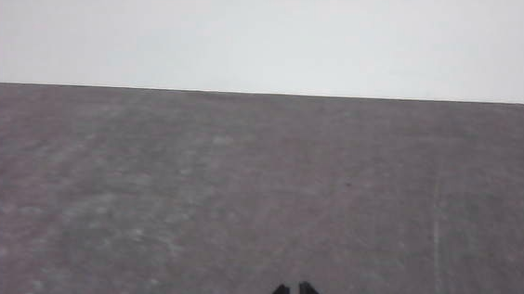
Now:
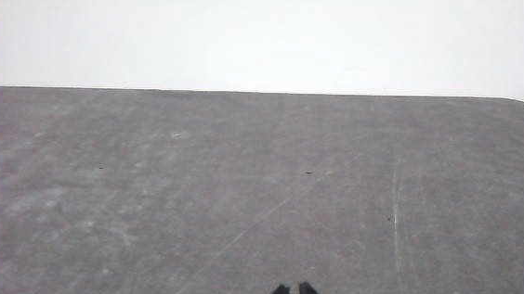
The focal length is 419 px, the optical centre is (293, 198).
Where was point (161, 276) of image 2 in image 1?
[205, 289]
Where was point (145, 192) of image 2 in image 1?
[190, 200]
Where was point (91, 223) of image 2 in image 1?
[140, 231]
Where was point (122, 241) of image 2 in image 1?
[169, 251]
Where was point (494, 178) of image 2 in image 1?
out of view
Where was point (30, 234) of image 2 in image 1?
[84, 240]
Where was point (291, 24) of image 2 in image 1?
[334, 28]
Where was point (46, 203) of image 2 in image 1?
[98, 209]
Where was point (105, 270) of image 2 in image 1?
[154, 280]
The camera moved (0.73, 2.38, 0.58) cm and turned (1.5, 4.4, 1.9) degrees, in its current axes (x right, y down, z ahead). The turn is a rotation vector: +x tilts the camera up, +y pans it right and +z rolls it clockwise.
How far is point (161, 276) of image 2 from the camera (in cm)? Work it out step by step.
Same point in image 1: (205, 289)
Lens distortion: small
With the camera's turn undone = (205, 289) rotated by (-1.5, -4.4, -1.9) degrees = (173, 306)
Disparity in y = 306 - 276 = 30 px
Pixels from centre = 306 - 198 = 108 px
Depth = (focal length * move down - pixels from centre * move ahead) / disparity = (419 * 2.38 - 108 * 0.58) / 30 = (997.22 - 62.64) / 30 = 934.58 / 30 = 31.2 cm
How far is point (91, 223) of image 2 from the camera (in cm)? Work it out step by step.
Same point in image 1: (140, 231)
Lens distortion: small
With the camera's turn undone = (140, 231) rotated by (-1.5, -4.4, -1.9) degrees = (103, 249)
Disparity in y = 249 - 223 = 26 px
Pixels from centre = 249 - 198 = 51 px
Depth = (focal length * move down - pixels from centre * move ahead) / disparity = (419 * 2.38 - 51 * 0.58) / 26 = (997.22 - 29.58) / 26 = 967.64 / 26 = 37.2 cm
